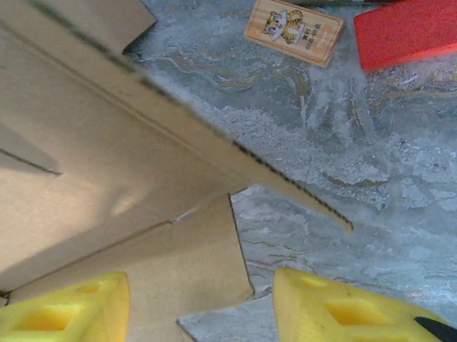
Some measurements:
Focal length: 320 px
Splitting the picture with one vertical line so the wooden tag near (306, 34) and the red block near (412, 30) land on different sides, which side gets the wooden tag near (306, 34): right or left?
Left

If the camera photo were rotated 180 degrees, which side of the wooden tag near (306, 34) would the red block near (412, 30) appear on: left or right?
Left

